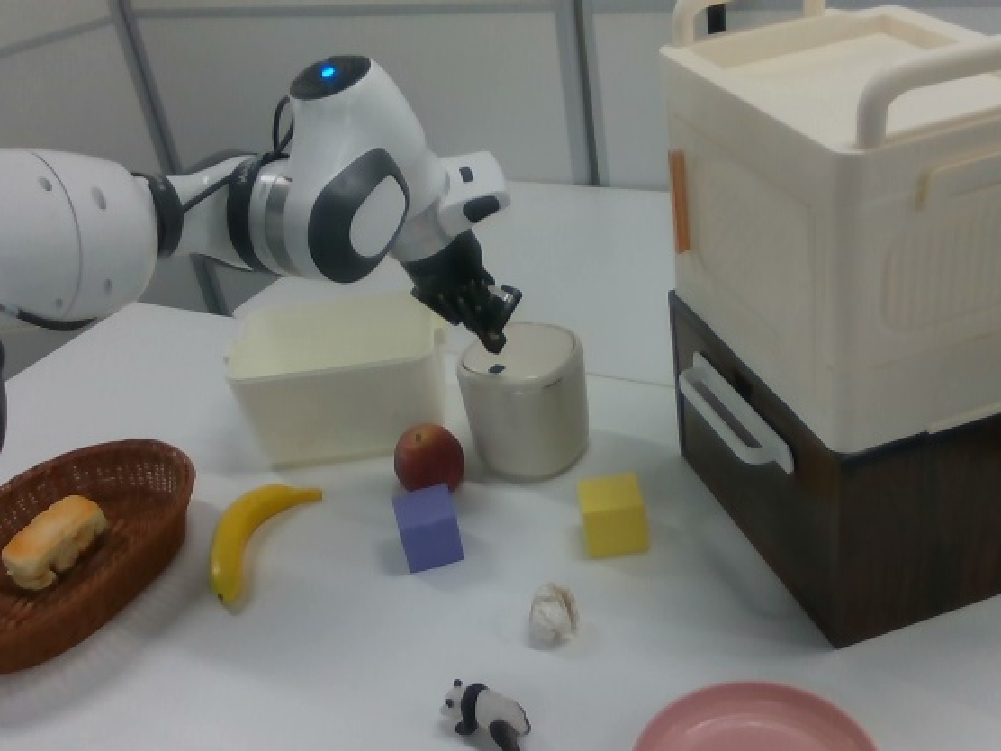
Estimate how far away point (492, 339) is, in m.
1.128
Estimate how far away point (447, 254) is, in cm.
99.7
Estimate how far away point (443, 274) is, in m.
1.012
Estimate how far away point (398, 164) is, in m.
0.905
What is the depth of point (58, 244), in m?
0.647
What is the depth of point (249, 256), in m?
0.899
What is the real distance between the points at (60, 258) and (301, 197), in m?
0.236
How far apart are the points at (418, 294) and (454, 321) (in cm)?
4.6
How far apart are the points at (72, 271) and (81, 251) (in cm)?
1.3
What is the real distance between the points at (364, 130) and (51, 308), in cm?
30.4
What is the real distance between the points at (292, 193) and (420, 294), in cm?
26.5
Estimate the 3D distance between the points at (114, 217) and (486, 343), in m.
0.506
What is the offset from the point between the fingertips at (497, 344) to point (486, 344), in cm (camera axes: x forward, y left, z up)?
-1.4, 1.1, -0.1
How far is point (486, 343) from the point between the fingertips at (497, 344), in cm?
1.8
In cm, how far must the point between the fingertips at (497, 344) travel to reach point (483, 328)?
5.0
